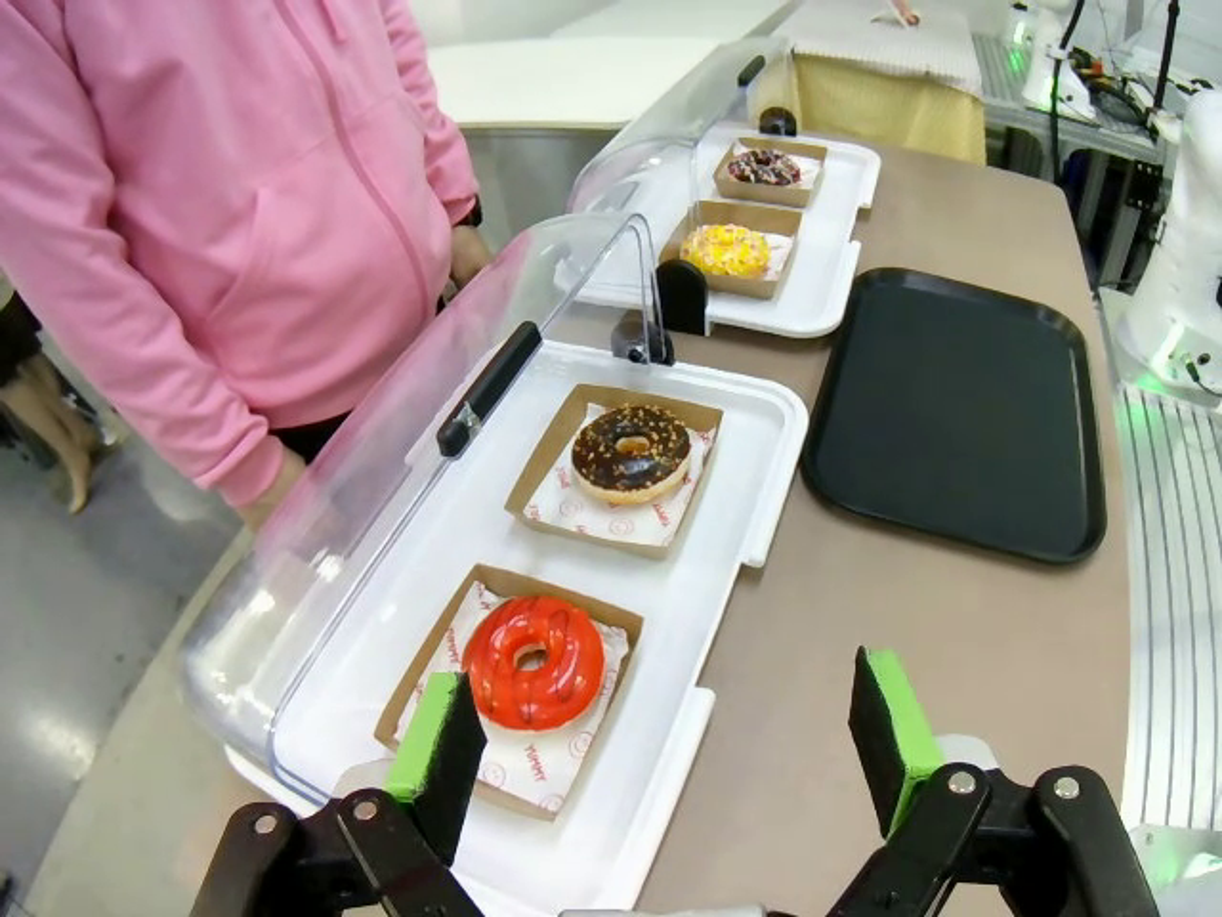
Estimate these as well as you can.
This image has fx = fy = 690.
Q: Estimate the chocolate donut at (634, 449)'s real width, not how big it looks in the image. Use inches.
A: The chocolate donut at (634, 449): about 3.6 in.
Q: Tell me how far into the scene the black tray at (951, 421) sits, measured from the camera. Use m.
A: Roughly 0.563 m.
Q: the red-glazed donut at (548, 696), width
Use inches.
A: Roughly 3.5 in.
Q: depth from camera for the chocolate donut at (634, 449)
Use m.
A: That's 0.535 m.
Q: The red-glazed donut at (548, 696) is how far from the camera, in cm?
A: Roughly 40.3 cm from the viewpoint.
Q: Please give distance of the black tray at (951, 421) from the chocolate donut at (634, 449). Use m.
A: Looks like 0.285 m.
